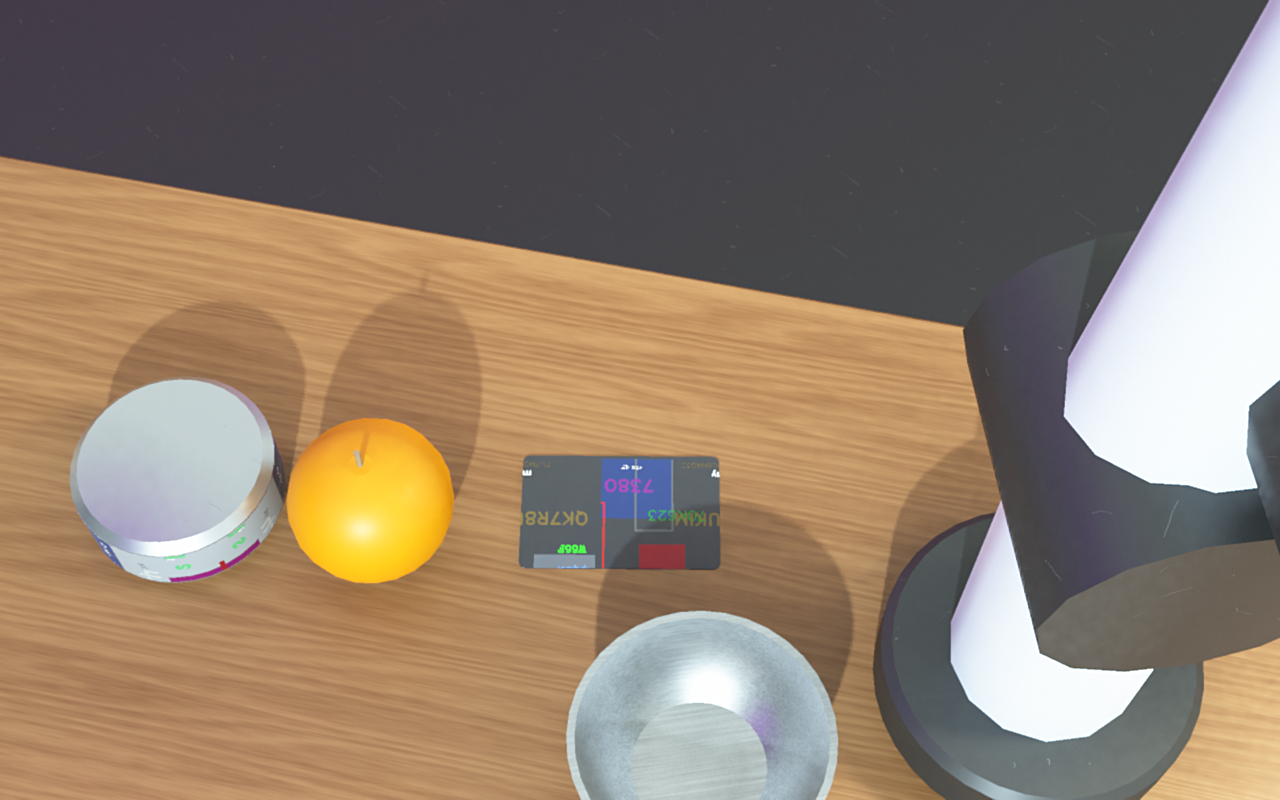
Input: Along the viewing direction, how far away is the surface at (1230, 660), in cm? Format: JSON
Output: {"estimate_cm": 70.6}
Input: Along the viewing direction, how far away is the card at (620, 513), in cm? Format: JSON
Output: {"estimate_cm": 73.8}
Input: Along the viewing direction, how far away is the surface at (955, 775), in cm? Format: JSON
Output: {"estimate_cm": 64.9}
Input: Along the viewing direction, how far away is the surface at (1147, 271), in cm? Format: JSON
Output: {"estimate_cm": 43.8}
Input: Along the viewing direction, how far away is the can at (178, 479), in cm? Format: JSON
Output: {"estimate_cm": 70.8}
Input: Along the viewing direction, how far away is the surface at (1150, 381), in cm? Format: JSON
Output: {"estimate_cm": 45.0}
